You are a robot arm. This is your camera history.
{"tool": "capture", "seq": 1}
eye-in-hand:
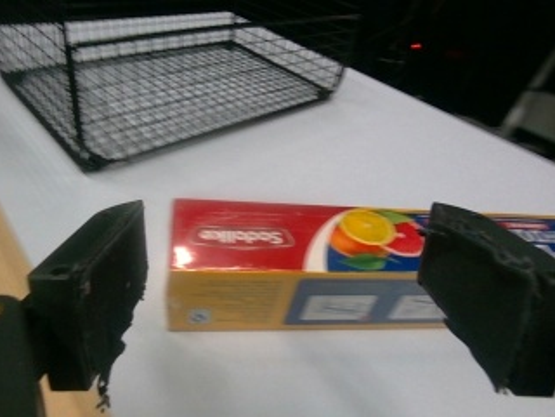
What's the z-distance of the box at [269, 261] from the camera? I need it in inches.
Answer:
7.4 inches.
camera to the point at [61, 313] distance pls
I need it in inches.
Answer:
2.4 inches.
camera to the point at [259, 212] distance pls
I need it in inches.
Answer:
8.3 inches.
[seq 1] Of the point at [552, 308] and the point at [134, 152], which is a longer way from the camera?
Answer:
The point at [134, 152].
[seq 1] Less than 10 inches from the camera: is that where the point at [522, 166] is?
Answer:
No.
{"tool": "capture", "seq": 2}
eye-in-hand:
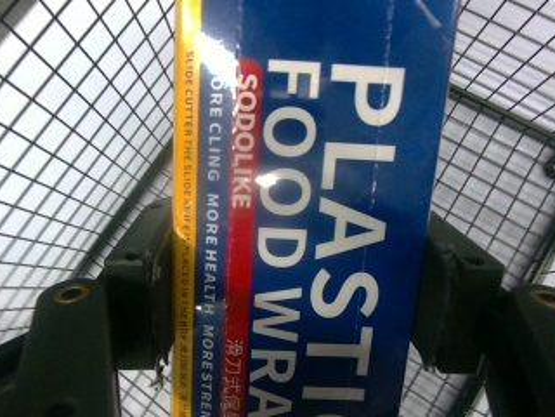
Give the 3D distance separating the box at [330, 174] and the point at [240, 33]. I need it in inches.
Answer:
1.1 inches.
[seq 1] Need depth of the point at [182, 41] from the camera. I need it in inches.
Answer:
21.1 inches.
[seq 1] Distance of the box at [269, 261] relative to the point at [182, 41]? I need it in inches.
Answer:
18.2 inches.
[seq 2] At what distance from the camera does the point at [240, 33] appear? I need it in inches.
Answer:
2.4 inches.
